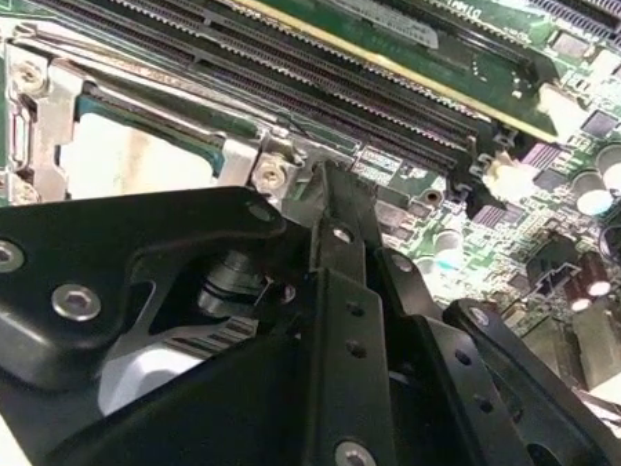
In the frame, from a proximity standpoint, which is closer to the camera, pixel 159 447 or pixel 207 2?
pixel 159 447

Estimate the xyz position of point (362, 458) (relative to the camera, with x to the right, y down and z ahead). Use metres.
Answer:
(0.006, 0.027, 0.066)

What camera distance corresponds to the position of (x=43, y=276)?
0.07m

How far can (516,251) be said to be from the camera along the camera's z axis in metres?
0.17

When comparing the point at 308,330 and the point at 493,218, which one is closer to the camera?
the point at 308,330

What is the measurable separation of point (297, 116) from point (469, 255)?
0.07 m

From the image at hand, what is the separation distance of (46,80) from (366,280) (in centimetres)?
9.9

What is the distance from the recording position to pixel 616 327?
16.4 cm

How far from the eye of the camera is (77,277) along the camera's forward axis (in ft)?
0.25

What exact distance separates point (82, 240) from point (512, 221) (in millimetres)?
120

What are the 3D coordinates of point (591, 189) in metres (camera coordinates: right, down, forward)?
(0.071, -0.011, 0.139)

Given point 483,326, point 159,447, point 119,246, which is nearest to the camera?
point 159,447

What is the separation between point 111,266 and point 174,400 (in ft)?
0.08

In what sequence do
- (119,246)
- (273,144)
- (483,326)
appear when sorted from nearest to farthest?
(119,246) < (483,326) < (273,144)

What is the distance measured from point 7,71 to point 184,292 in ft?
0.28

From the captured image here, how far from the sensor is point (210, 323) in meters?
0.11

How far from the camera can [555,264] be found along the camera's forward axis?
156 millimetres

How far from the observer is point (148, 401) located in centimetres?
6.9

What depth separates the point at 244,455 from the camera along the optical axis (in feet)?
0.22

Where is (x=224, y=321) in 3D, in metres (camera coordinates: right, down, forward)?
(-0.018, 0.018, 0.111)

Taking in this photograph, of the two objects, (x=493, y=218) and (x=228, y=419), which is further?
(x=493, y=218)

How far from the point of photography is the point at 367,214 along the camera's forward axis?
143 mm

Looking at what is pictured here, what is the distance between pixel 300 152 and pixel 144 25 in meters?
0.05
